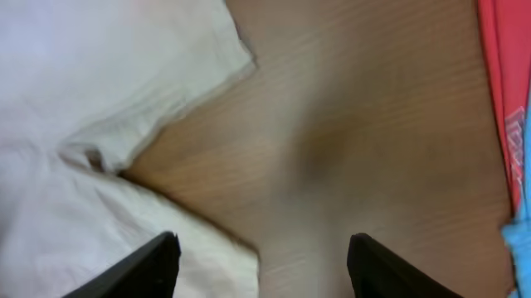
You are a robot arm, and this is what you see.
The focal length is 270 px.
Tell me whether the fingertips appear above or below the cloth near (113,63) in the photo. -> Below.
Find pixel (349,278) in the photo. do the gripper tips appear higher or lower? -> Higher.
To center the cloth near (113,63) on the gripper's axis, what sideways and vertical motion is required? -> Left: 196 mm, up: 27 mm.
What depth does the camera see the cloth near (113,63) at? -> Roughly 346 mm.
